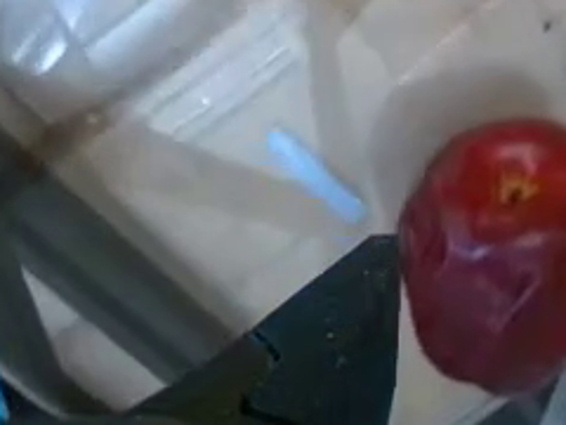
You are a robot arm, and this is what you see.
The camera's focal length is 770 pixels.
<question>what is distance of point x=303, y=275 to the camera
A: 29.4 centimeters B: 15.0 centimeters C: 10.7 centimeters D: 21.0 centimeters</question>
<answer>A</answer>
<question>Which of point x=135, y=190 and point x=477, y=249 is at the greater distance from the camera?
A: point x=477, y=249 B: point x=135, y=190</question>
<answer>B</answer>
<question>How far would I have to move to get from point x=135, y=190 to point x=435, y=244 in a straight line?
A: 16.7 centimeters B: 5.1 centimeters C: 11.2 centimeters D: 7.6 centimeters</question>
<answer>C</answer>
<question>Find the real distance, not the image one, between point x=442, y=381 and point x=557, y=22.
A: 1.9 centimeters B: 15.8 centimeters C: 7.8 centimeters D: 3.8 centimeters</question>
<answer>B</answer>
<question>Point x=477, y=249 and point x=307, y=17: distance?
A: 15.6 centimeters B: 25.3 centimeters C: 5.9 centimeters D: 9.6 centimeters</question>
<answer>D</answer>
<question>What's the distance from my viewpoint to point x=442, y=381?
A: 32.3 centimeters B: 15.3 centimeters</question>
<answer>A</answer>
<question>Depth estimate for point x=307, y=17, please.
A: 12.7 centimeters B: 24.8 centimeters C: 94.7 centimeters D: 48.4 centimeters</question>
<answer>B</answer>
<question>Let me know the depth of point x=435, y=244.
A: 21.6 centimeters B: 45.8 centimeters</question>
<answer>A</answer>
